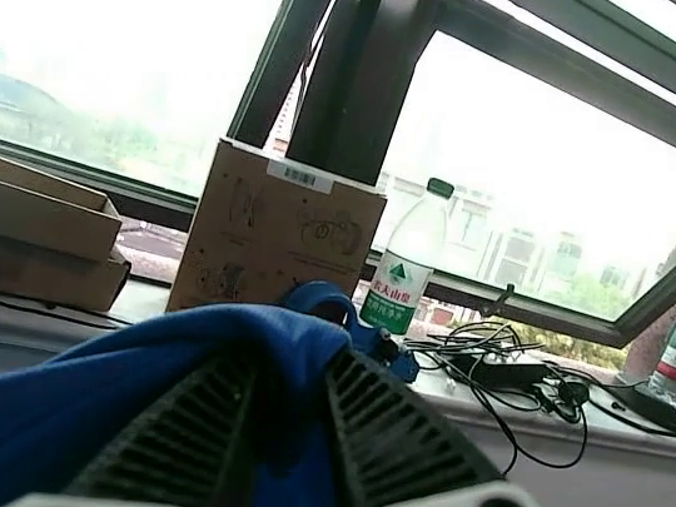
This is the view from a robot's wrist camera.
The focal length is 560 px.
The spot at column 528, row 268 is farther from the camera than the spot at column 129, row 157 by 19.0 cm.
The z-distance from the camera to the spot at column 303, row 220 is 54.1 cm.
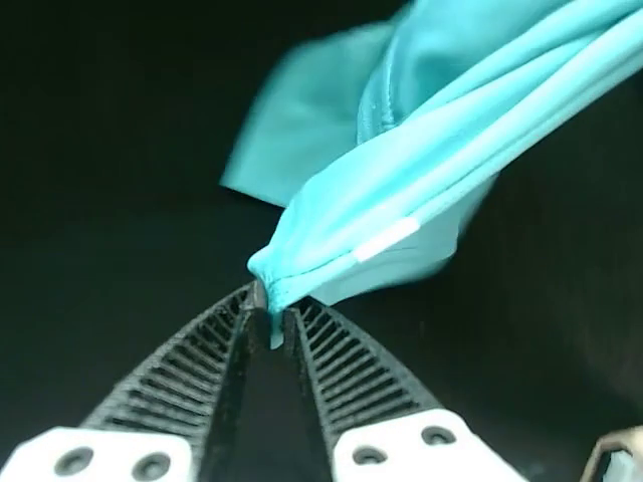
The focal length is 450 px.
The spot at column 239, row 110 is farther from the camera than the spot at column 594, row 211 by 4.7 cm.
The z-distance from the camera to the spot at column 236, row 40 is 36.0 cm.
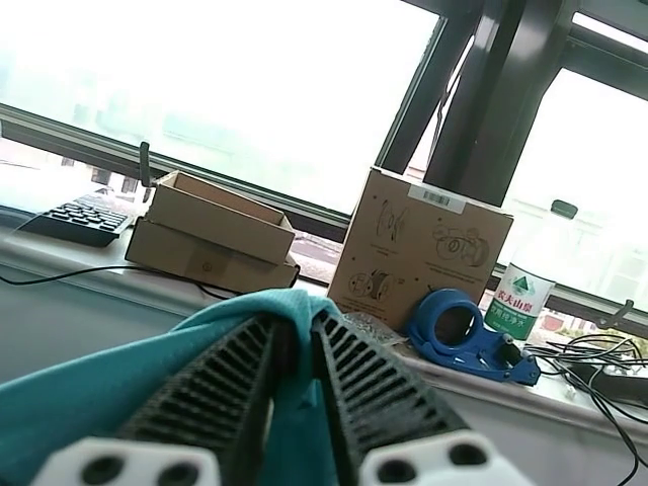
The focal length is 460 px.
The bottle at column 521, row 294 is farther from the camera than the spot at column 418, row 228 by 10.4 cm.
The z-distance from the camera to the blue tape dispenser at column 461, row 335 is 62.2 cm.
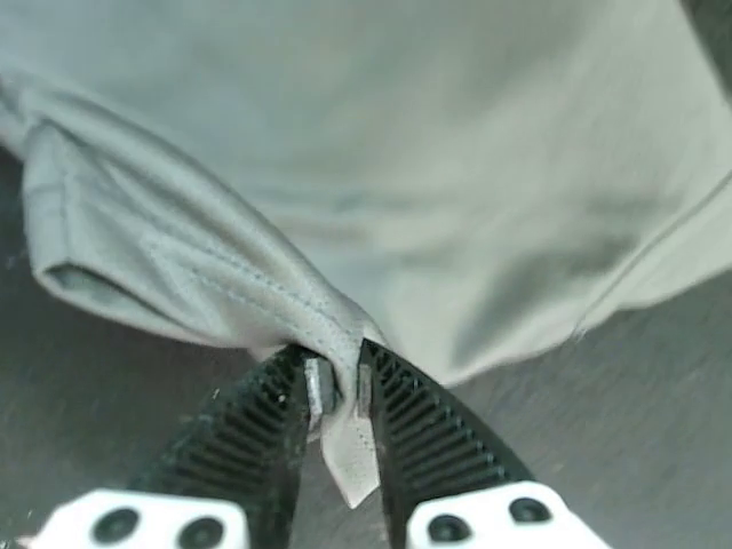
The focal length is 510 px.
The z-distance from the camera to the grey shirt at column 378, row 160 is 13.9 cm.
